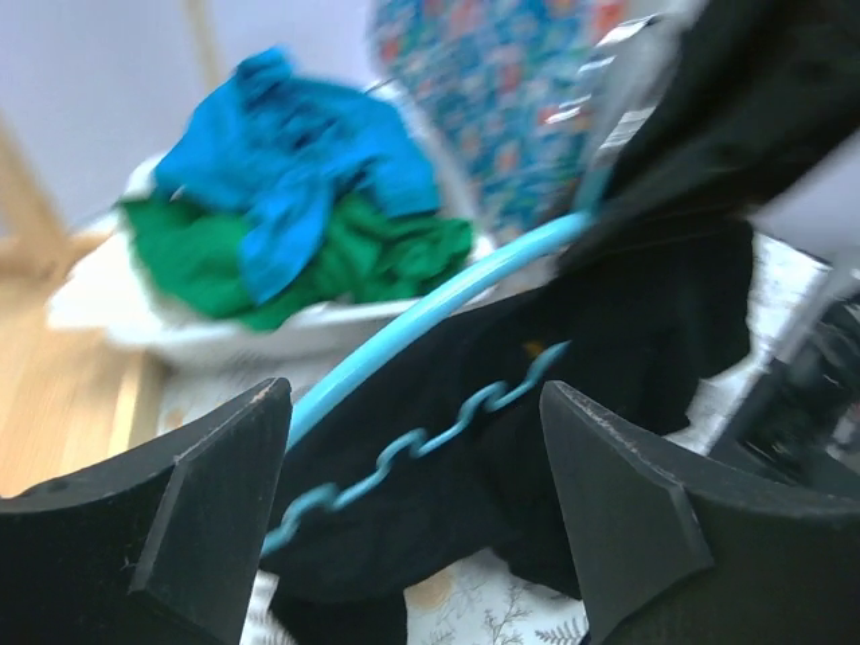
<question>Toward the green garment at (374, 258), does the floral-patterned table cover at (473, 604) need to move up or down in the image? Answer in JSON.</question>
<answer>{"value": "up"}</answer>
<question>fingertips short of the green garment at (374, 258) after moving the gripper 100 millimetres forward? Answer in JSON.</question>
<answer>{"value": true}</answer>
<question>Which horizontal direction in the frame should the gripper slide to get away from the green garment at (374, 258)? Answer in JSON.</question>
<answer>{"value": "right"}</answer>
<question>which way from the jaws is the floral-patterned table cover at (473, 604) in the image, right or left? Answer in JSON.</question>
<answer>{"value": "right"}</answer>
